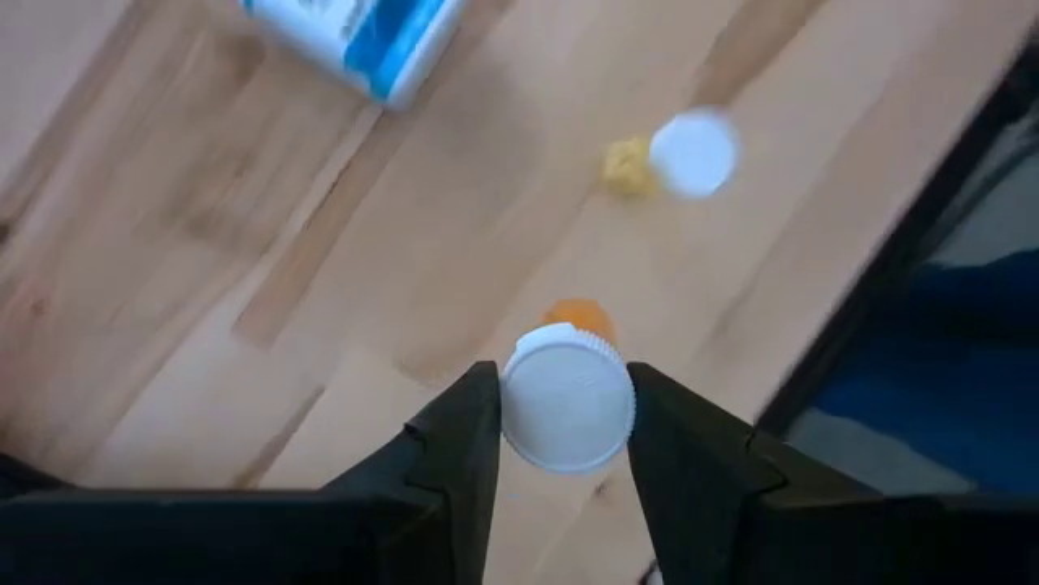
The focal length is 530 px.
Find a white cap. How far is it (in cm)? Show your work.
Location: (694, 147)
Endpoints: (670, 120), (721, 184)
Span in the image = √((721 - 670)² + (184 - 120)²) = 82 px
Real span ≈ 2.6 cm
Distance = focal length · real span / span in the image = 530 · 2.6 / 82 = 16.8 cm
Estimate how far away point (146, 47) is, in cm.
18.3
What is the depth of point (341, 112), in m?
0.201
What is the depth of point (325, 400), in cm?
21.8
